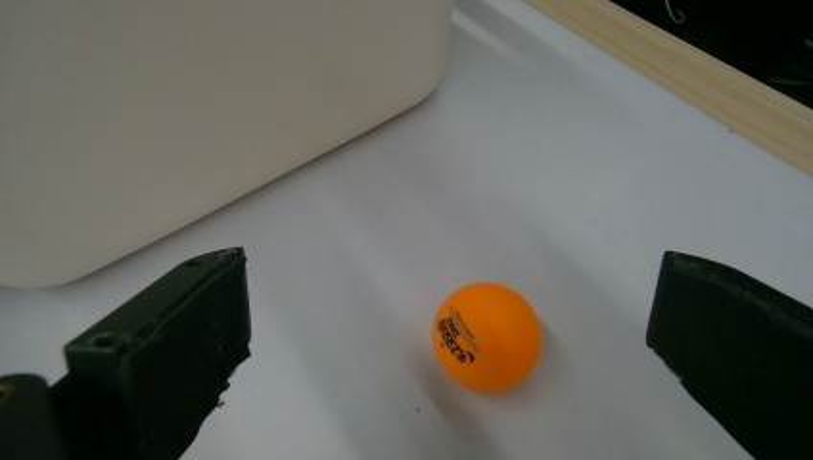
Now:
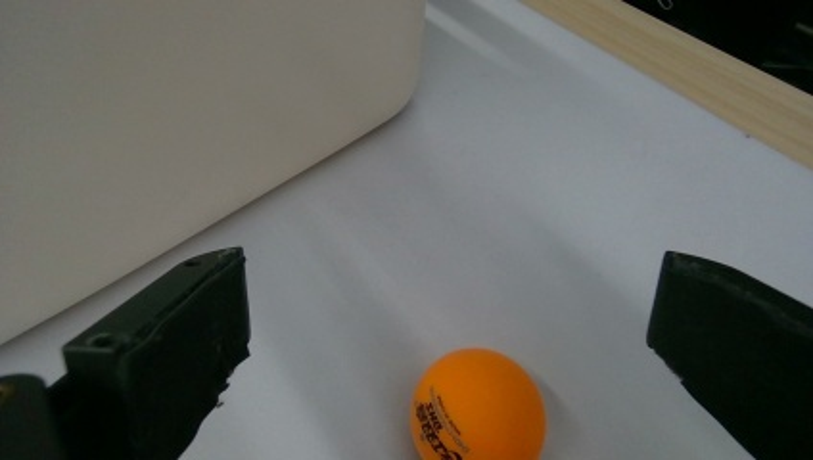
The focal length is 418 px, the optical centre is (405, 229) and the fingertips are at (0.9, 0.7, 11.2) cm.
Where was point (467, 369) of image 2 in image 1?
[479, 293]
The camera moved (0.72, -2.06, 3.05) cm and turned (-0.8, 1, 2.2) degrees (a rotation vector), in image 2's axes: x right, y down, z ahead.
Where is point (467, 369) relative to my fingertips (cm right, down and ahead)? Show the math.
Same point in image 1: (479, 293)
Lens distortion: small
With the camera's turn undone = (479, 293) rotated by (0.8, -1, -2.2) degrees = (474, 284)
Disparity in y = 284 − 369 = -85 px
Pixels from centre = 284 − 229 = 55 px
Depth = (focal length × move down − pixels from centre × move ahead) ÷ disparity = (418 × (-2.06) − 55 × 3.05) ÷ (-85) = (-861.08 − 167.75) ÷ (-85) = -1028.83 ÷ (-85) = 12.1 cm
Right of the camera = (x − centre x) × depth ÷ focal length = (467 − 405) × 12.1 ÷ 418 = 1.8 cm
Down from the camera = (y − centre y) × depth ÷ focal length = (369 − 229) × 12.1 ÷ 418 = 4.1 cm
From the fingertips = (right, down, depth) − fingertips = (1.8, 4.1, 12.1) − (0.9, 0.7, 11.2) = (0.9, 3.4, 0.9) cm
Between the fingers? no
